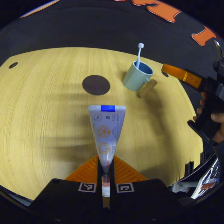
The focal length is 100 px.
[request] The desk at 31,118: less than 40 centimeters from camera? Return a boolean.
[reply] True
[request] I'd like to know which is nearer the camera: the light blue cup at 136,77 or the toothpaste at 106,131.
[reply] toothpaste
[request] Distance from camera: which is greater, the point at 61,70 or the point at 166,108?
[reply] point at 166,108
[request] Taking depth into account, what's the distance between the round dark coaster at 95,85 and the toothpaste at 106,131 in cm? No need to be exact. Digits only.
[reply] 24
